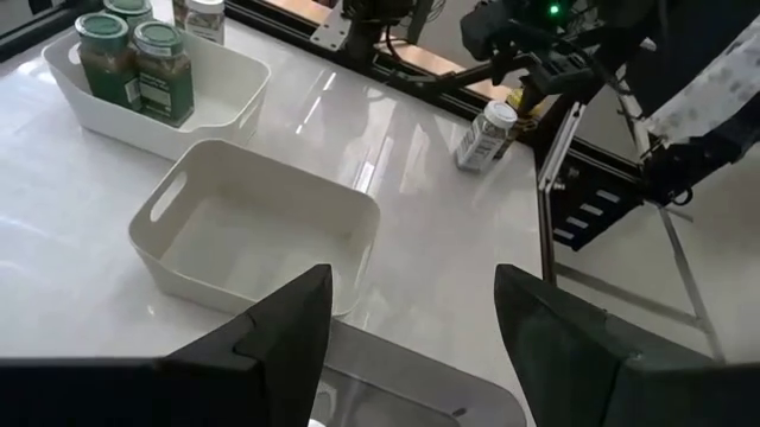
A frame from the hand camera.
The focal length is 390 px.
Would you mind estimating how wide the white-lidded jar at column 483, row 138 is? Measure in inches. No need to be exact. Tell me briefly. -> The white-lidded jar at column 483, row 138: about 2 inches.
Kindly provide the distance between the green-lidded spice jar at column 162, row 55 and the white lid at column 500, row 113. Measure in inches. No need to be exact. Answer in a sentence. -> It comes to 16 inches.
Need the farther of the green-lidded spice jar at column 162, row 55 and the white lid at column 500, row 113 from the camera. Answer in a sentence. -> The white lid is deeper.
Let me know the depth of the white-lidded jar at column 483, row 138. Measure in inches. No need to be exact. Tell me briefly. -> 22 inches or so.
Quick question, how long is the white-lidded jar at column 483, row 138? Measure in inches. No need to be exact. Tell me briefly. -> 4 inches.
